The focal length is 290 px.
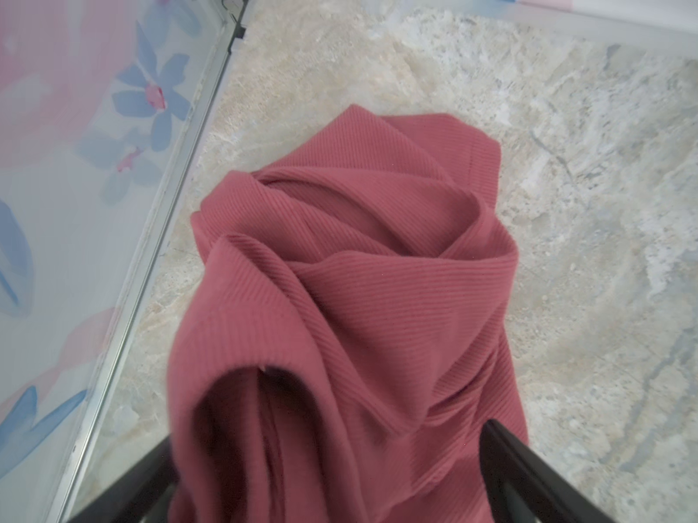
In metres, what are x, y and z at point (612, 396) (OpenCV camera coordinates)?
(0.122, 0.059, 0.139)

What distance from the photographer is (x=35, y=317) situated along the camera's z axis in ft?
0.566

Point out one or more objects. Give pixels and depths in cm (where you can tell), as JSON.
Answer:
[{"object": "cloth", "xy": [349, 294]}, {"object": "wall", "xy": [18, 226], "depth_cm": 15.3}]

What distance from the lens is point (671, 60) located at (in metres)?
0.152

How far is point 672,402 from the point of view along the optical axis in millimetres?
136

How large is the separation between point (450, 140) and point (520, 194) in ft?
0.145

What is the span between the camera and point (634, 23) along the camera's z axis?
0.160 meters

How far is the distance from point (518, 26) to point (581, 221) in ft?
0.343

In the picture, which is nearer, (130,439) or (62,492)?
(130,439)

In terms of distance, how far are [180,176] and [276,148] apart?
0.109 meters

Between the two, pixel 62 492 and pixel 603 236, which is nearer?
pixel 603 236

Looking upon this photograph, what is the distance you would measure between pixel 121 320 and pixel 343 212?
21.0 cm

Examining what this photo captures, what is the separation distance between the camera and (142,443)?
0.532 ft

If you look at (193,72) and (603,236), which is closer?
(603,236)

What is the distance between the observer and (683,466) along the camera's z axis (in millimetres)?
132

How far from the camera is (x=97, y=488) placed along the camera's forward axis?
16.3cm

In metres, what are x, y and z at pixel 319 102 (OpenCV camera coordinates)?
(-0.017, -0.087, 0.172)

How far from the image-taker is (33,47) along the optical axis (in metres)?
0.139
